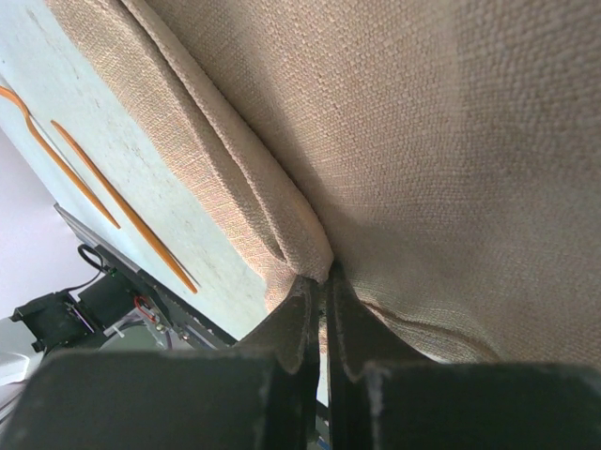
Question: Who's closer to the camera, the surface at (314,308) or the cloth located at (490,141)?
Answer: the cloth located at (490,141)

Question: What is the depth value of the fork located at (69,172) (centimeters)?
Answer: ~42.6 centimeters

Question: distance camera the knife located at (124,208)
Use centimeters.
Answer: ~34.2 centimeters

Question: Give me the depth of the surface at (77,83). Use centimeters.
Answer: ~24.5 centimeters

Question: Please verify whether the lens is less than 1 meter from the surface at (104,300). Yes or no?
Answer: yes

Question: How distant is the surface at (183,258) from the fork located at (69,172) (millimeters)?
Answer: ~198 millimeters

